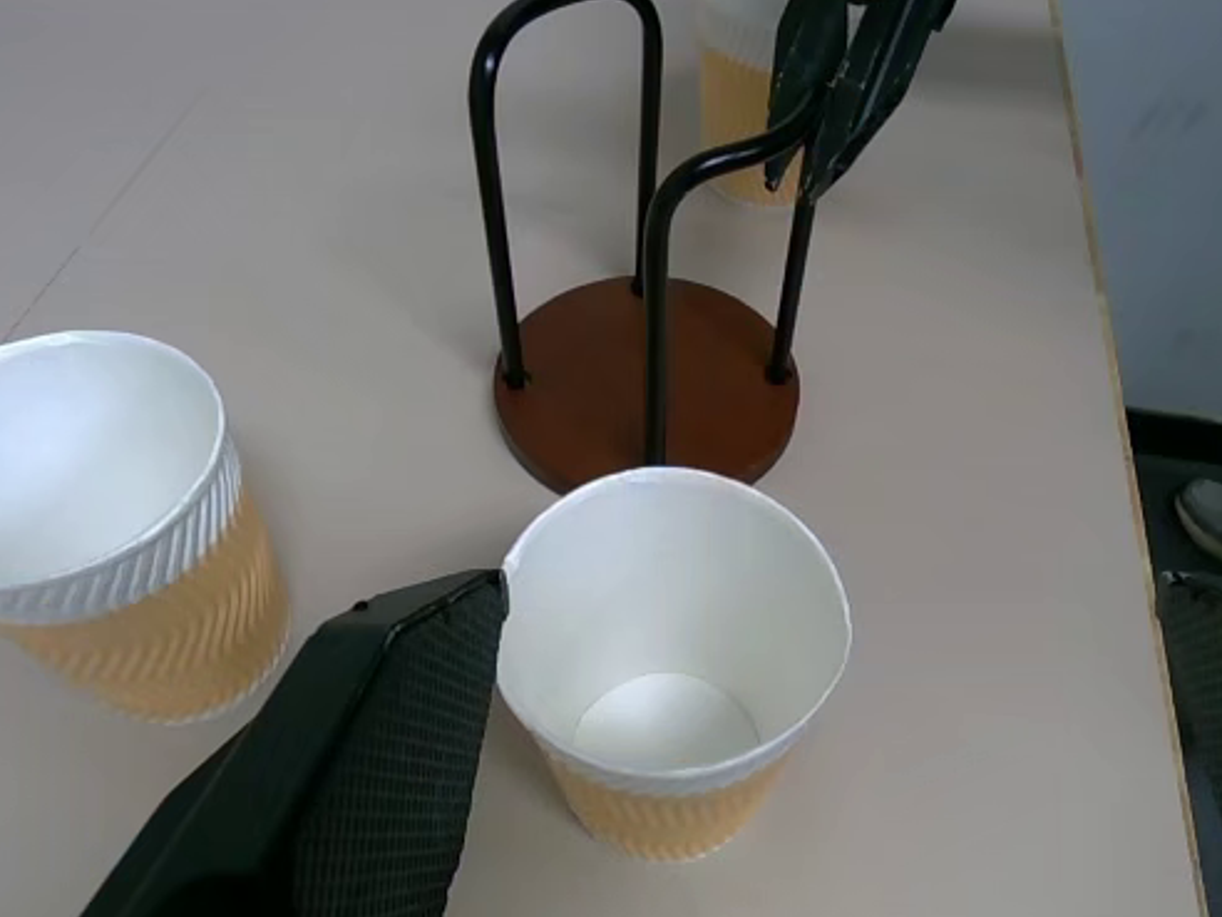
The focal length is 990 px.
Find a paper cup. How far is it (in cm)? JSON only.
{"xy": [98, 530], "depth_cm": 24.7}
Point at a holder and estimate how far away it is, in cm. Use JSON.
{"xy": [617, 393], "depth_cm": 33.6}
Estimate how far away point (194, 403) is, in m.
0.232
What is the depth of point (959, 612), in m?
0.310
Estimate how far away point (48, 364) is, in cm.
22.8
